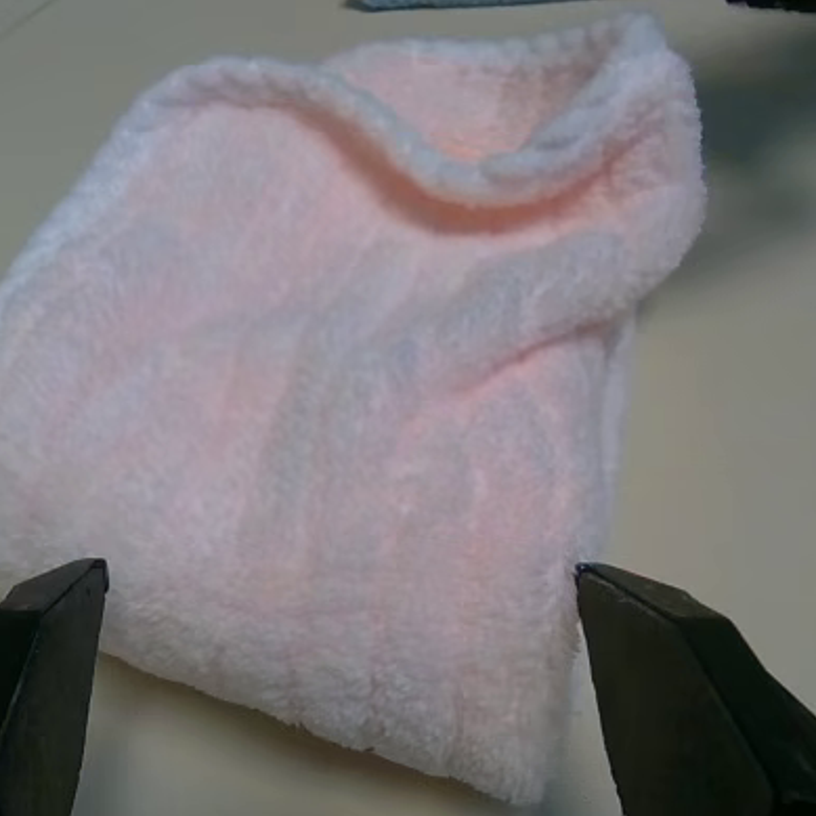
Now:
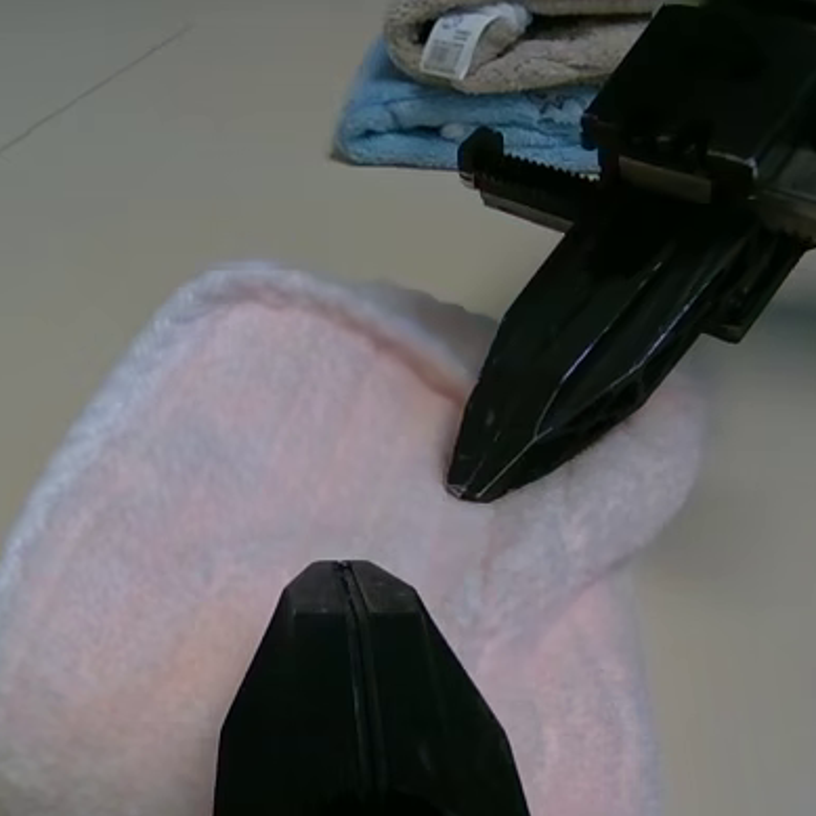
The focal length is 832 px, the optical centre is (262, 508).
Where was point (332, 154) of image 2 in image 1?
[346, 3]
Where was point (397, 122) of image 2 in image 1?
out of view
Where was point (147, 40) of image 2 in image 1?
out of view
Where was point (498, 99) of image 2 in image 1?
out of view
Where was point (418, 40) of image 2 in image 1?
out of view
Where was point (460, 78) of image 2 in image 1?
out of view
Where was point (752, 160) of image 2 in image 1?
out of view
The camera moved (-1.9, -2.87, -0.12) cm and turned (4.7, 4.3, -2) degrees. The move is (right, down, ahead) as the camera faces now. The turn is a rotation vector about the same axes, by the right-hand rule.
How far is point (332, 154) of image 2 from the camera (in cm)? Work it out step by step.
Same point in image 1: (346, 3)
Lens distortion: small
Corrected for the turn = (346, 3) rotated by (-4.7, -4.3, 2) degrees = (296, 96)
Disparity in y = 96 - 154 = -58 px
Pixels from centre = 96 - 508 = -412 px
Depth = (focal length * move down - pixels from centre * move ahead) / disparity = (832 * (-2.87) - (-412) * (-0.12)) / (-58) = (-2387.84 - 49.44) / (-58) = -2437.28 / (-58) = 42.0 cm
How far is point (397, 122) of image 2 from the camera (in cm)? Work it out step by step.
Same point in image 1: out of view, so can't triangulate
Depth ~ 38.5 cm
